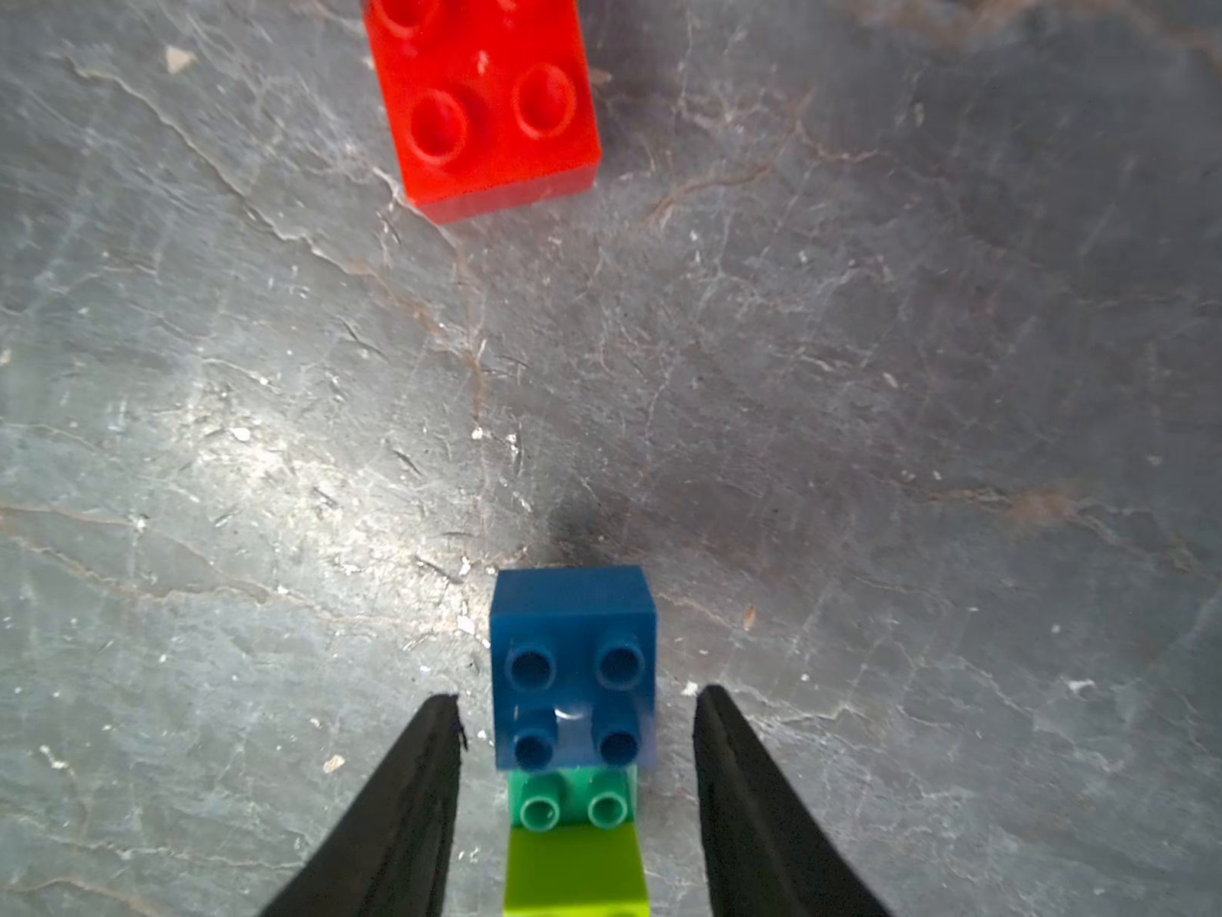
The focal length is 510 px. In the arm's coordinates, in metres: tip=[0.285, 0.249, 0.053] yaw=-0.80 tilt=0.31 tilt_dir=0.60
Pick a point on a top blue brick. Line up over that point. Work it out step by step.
Top blue brick: at (575, 622)
Going straight down, the gripper lands at: (573, 726)
Offset right in the picture ≈ 0.001 m
Offset up in the picture ≈ 0.020 m
Picture right, in the arm's axes = (cos(yaw), sin(yaw)) = (cos(-0.80), sin(-0.80)) = (0.697, -0.717)
Picture up, in the arm's axes = (-sin(yaw), cos(yaw)) = (0.717, 0.697)
Move = offset right × picture right + offset up × picture up = 0.001 × (0.697, -0.717) + 0.020 × (0.717, 0.697) = (0.015, 0.013) m
New position = tip + move = (0.285, 0.249) + (0.015, 0.013) = (0.300, 0.262) m
Length of the move = √(0.015² + 0.013²) = 0.01985 m
Lined up to begin with (within 0.02 m)? 0.01985 < 0.02, so yes
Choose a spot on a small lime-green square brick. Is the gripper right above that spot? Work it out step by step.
Small lime-green square brick: at (575, 867)
Going straight down, the gripper lands at: (573, 726)
Offset right in the picture ≈ 0.002 m
Offset up in the picture ≈ -0.041 m
Picture right, in the arm's axes = (cos(yaw), sin(yaw)) = (cos(-0.80), sin(-0.80)) = (0.697, -0.717)
Picture up, in the arm's axes = (-sin(yaw), cos(yaw)) = (0.717, 0.697)
Move = offset right × picture right + offset up × picture up = 0.002 × (0.697, -0.717) + (-0.041) × (0.717, 0.697) = (-0.028, -0.030) m
New position = tip + move = (0.285, 0.249) + (-0.028, -0.030) = (0.257, 0.219) m
Length of the move = √((-0.028)² + (-0.030)²) = 0.041 m
Lined up (within 0.02 m)? 0.041 ≥ 0.02, so no
